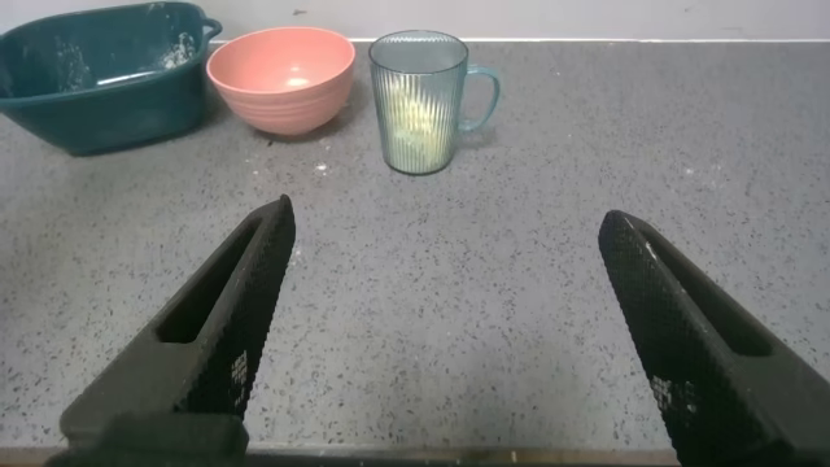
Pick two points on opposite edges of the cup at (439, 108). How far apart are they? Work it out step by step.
Actual size ≈ 12.2 cm
Endpoints: (428, 31), (448, 163)
Size in pixels = sqrt((448 - 428)^2 + (163 - 31)^2) = 134 px
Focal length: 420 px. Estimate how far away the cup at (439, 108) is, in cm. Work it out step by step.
Depth = focal length * actual size / size in pixels = 420 * 12.2 / 134 = 38.2 cm
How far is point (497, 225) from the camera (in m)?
0.36
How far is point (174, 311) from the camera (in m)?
0.08
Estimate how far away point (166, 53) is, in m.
0.51
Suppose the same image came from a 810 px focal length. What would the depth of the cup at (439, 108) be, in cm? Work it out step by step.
Depth = focal length * actual size / size in pixels = 810 * 12.2 / 134 = 73.7 cm
